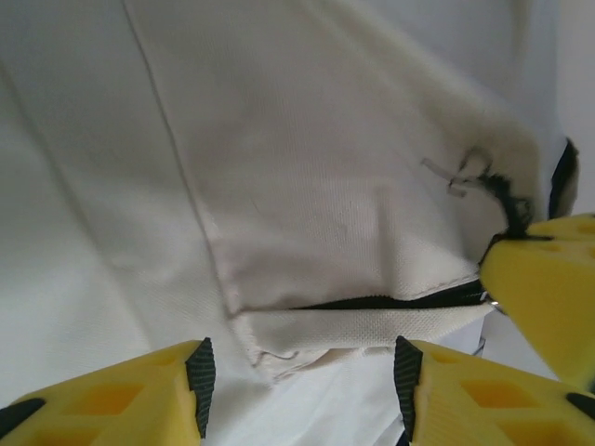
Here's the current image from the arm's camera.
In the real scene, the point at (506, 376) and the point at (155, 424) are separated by 6.5 cm, point to point.
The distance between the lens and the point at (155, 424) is 6.1 cm.
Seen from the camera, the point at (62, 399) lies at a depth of 6.4 cm.
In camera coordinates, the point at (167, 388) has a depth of 6.7 cm.
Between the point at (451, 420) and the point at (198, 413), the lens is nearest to the point at (451, 420).
